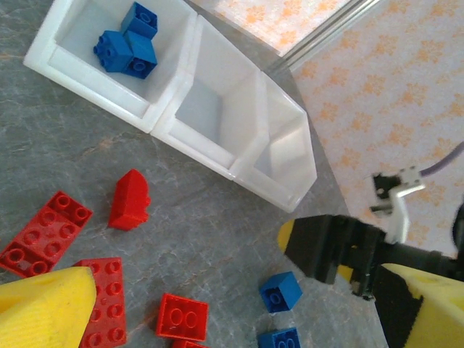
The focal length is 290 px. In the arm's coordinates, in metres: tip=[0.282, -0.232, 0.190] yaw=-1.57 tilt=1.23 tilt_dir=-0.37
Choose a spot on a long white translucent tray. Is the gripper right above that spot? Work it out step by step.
Long white translucent tray: pixel (206, 101)
Spot straight below the gripper: (52, 330)
Offset right in the picture ≈ 0.109 m
Offset up in the picture ≈ 0.319 m
Picture right, in the arm's axes = (cos(yaw), sin(yaw)) = (cos(-1.57), sin(-1.57)) = (0.001, -1.000)
Picture up, in the arm's axes = (-sin(yaw), cos(yaw)) = (1.000, 0.001)
Move = offset right × picture right + offset up × picture up = 0.109 × (0.001, -1.000) + 0.319 × (1.000, 0.001) = (0.319, -0.109) m
Target = tip + move = (0.282, -0.232) + (0.319, -0.109) = (0.601, -0.341) m
Distance to move = √(0.319² + (-0.109)²) = 0.337 m
Lined up (within 0.02 m)? 0.337 ≥ 0.02, so no
